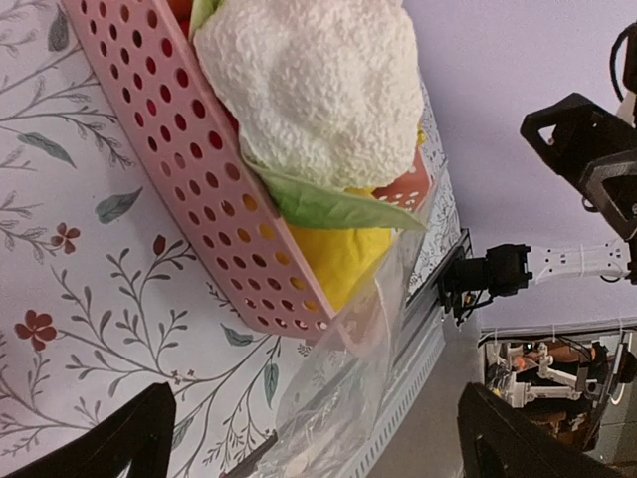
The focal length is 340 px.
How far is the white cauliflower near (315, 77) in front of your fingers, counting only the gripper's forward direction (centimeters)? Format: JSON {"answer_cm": 4.1}
